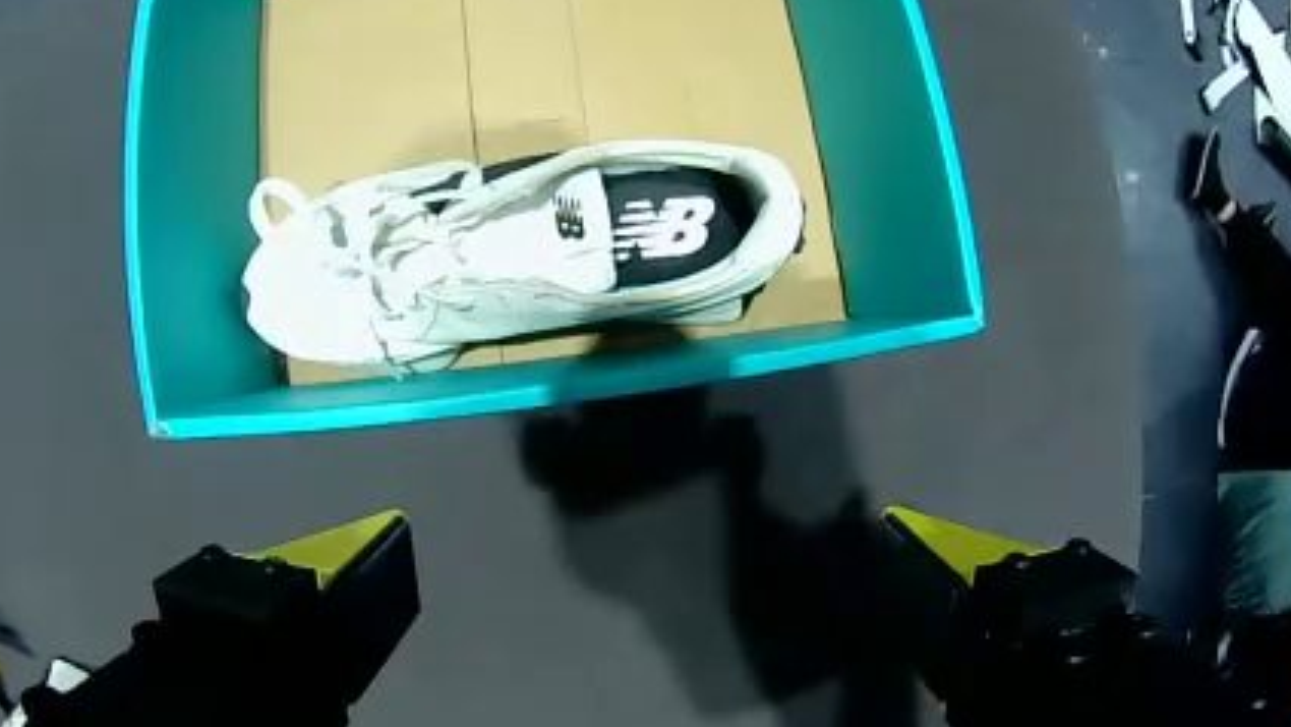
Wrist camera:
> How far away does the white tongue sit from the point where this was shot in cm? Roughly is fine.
27
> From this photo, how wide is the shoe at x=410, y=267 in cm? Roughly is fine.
7
